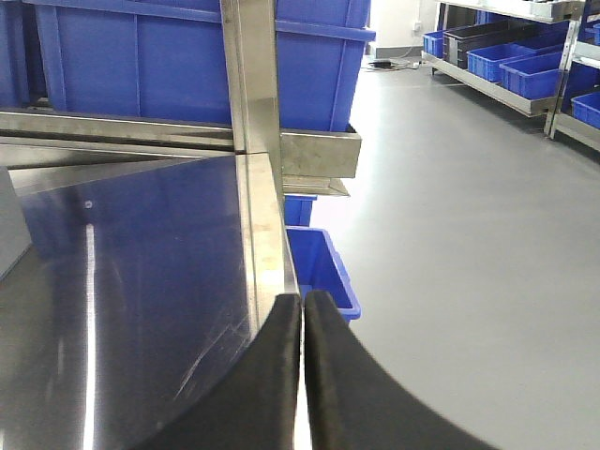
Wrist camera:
**Question:** Tell me the distance from the viewpoint to pixel x=405, y=324. (Unit: mm) Roughly is fine.
**Answer:** 1442

**Question:** Next: pixel x=419, y=234 or pixel x=118, y=112, which is closer to the camera?
**Answer:** pixel x=118, y=112

**Question:** How far off is pixel x=118, y=112 from pixel x=405, y=324, in mm? Roughly is fine.
**Answer:** 1086

**Question:** Depth estimate for pixel x=121, y=365, please. (Unit: mm) Roughly is fine.
**Answer:** 295

**Question:** Estimate, in the real 3D scene, the distance from pixel x=121, y=365 to pixel x=419, y=234. (Unit: mm) Roughly is fine.
**Answer:** 1723

**Question:** From where this photo was taken, how far away is pixel x=150, y=330, in mm? Roughly is fine.
**Answer:** 323

